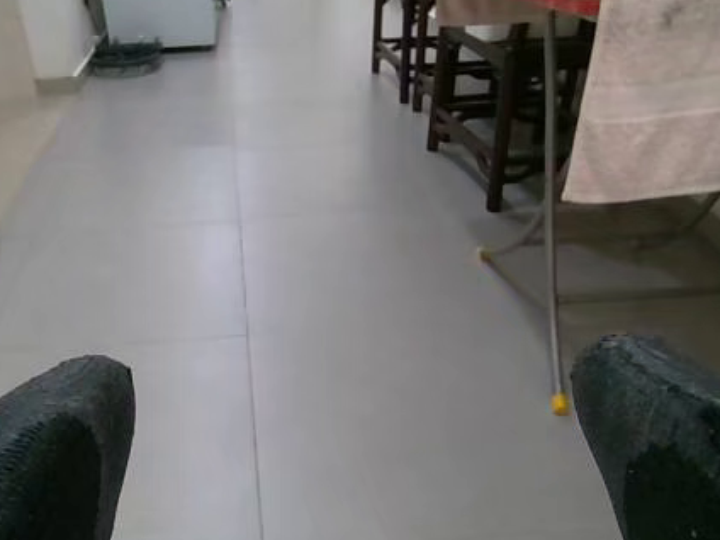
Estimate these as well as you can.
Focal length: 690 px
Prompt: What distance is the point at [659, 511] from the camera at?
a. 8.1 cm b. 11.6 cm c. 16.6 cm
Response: a

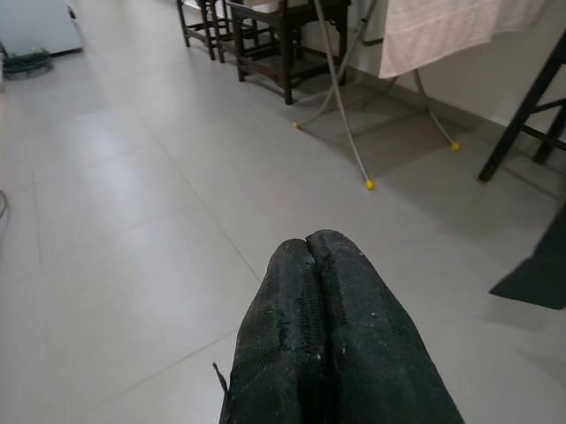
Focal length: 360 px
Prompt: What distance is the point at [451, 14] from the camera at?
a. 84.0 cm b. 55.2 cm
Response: a

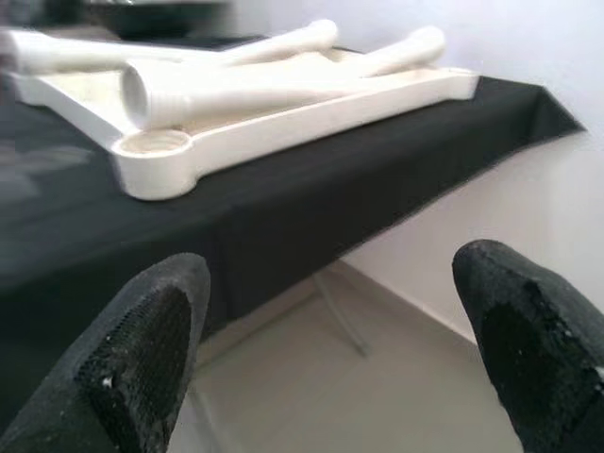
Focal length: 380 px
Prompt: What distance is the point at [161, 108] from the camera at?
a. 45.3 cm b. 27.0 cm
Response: b

